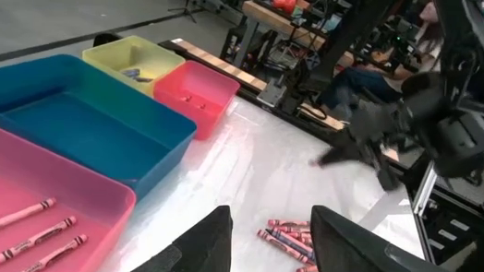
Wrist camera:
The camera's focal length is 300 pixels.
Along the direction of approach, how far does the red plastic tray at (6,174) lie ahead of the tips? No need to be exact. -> around 23 cm
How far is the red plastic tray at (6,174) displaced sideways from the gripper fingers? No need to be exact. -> left by 29 cm
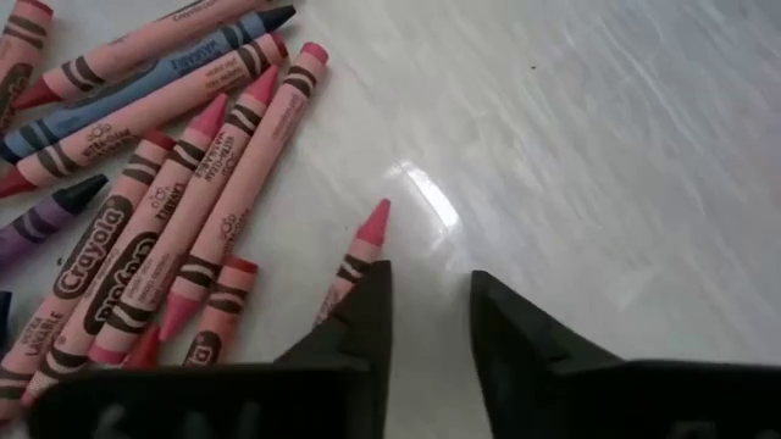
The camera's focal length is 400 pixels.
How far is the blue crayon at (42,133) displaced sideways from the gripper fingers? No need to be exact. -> left by 11 cm
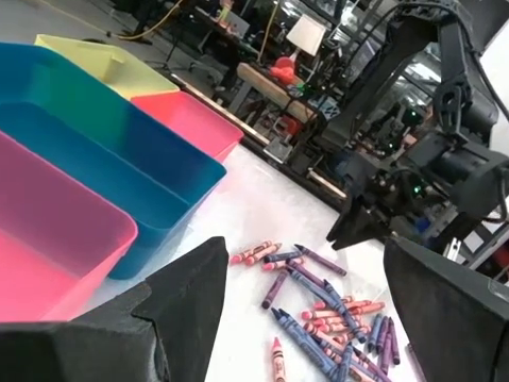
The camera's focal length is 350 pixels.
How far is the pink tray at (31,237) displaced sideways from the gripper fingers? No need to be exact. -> left by 19 cm
